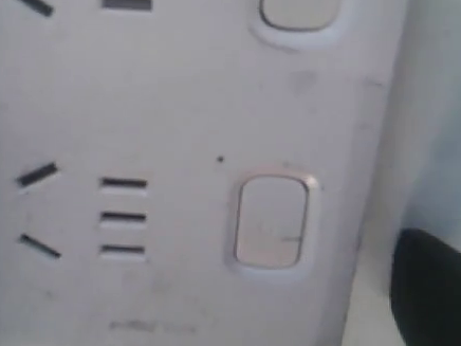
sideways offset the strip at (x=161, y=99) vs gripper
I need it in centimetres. 0.6 centimetres left
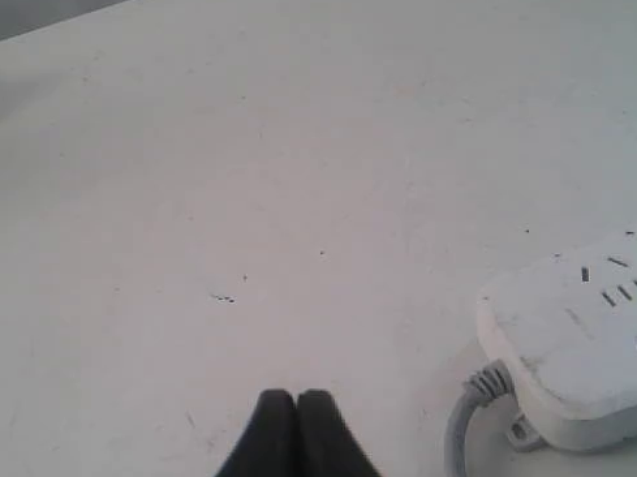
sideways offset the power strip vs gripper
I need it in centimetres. 9.7 centimetres right
